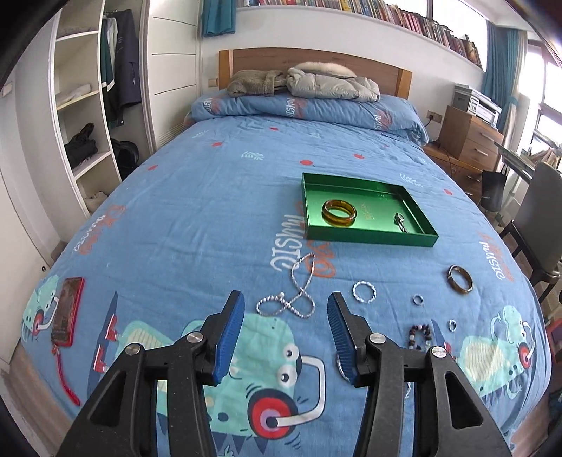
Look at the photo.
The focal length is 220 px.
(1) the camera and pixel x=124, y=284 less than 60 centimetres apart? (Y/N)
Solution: Y
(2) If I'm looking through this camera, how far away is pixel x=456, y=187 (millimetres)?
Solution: Somewhere near 711 millimetres.
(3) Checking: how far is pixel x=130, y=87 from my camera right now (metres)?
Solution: Roughly 0.75 metres.
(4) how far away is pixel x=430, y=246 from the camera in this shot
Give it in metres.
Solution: Somewhere near 0.41 metres.
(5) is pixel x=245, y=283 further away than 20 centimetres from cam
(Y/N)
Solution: Y
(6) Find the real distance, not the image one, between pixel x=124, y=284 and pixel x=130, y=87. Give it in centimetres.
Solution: Close to 120 centimetres.
